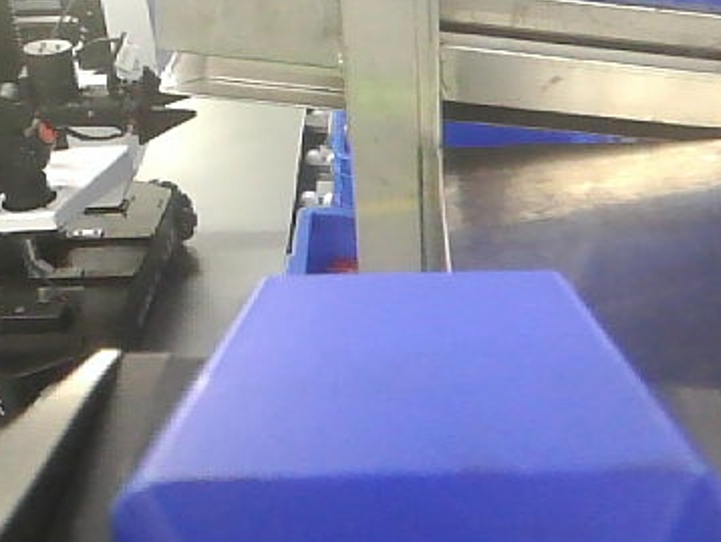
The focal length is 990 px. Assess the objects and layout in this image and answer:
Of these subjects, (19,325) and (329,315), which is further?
(19,325)

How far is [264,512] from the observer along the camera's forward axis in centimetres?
6.8

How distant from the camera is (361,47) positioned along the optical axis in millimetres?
623

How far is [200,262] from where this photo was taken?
6.012ft

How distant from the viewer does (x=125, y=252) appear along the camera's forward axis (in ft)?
5.330

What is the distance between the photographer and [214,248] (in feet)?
6.142

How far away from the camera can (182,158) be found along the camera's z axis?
2192 mm

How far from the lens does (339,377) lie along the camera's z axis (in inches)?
3.44

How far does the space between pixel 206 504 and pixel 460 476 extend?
0.017 meters

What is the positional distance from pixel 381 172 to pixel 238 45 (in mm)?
130

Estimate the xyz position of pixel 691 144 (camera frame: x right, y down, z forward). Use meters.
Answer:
(0.225, -0.086, 0.667)

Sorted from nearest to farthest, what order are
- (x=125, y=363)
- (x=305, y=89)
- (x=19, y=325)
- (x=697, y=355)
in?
1. (x=125, y=363)
2. (x=697, y=355)
3. (x=305, y=89)
4. (x=19, y=325)

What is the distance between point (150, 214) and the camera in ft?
5.632

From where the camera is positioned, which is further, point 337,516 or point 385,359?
point 385,359

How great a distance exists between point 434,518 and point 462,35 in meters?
0.621

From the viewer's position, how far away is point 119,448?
3.95 inches

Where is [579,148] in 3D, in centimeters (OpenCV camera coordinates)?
(14.8, -8.4, 66.8)

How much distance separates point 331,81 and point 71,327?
35.95 inches

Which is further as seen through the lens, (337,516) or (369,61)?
(369,61)

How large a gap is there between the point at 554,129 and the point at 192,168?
1565mm

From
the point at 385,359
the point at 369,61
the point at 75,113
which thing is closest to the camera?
the point at 385,359

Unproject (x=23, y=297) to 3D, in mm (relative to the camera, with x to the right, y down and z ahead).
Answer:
(-505, 38, 1520)

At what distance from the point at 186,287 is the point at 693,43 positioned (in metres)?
1.231
